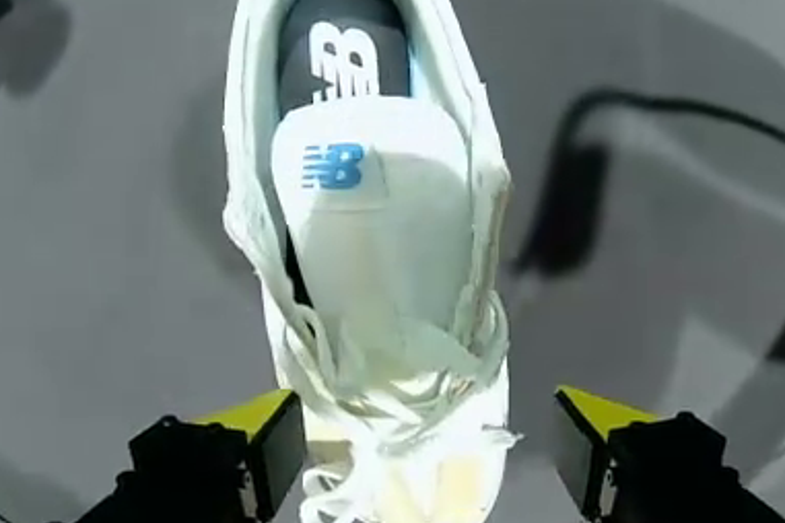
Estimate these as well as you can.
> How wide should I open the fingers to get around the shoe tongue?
2.0 in
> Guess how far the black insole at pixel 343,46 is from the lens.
5.6 in
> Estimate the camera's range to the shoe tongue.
4.5 in
